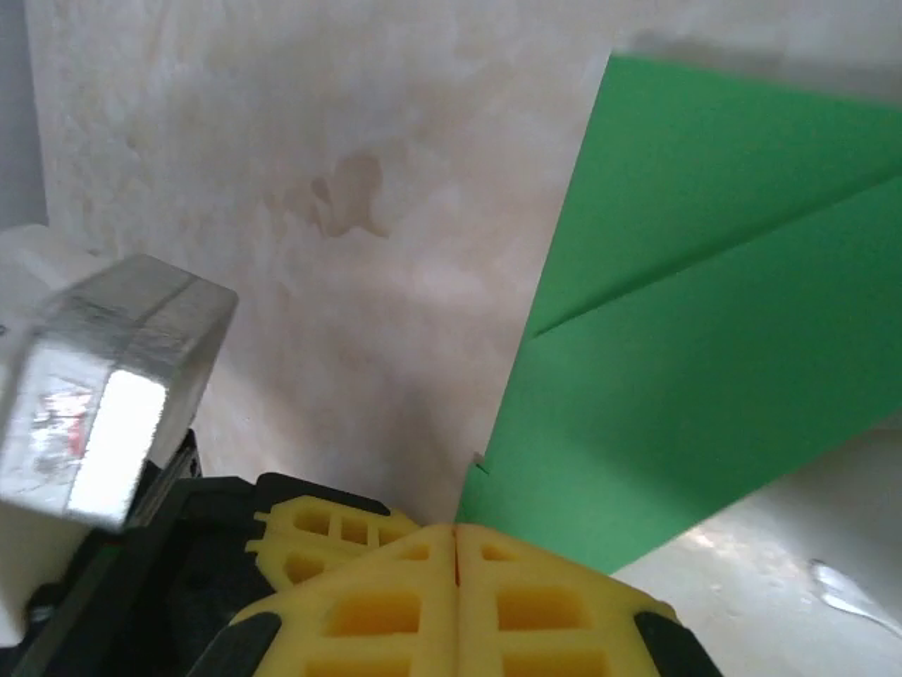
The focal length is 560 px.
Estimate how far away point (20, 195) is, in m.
0.56
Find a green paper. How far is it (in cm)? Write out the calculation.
Position in the image: (712, 334)
Edge pixels: (646, 552), (802, 93)
Apparent span = √((802 - 646)² + (552 - 93)²) = 485 px
True span ≈ 8.8 cm
Depth = focal length × true span / apparent span = 560 × 8.8 / 485 = 10.2 cm
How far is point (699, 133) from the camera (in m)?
0.10
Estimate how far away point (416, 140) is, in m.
0.15
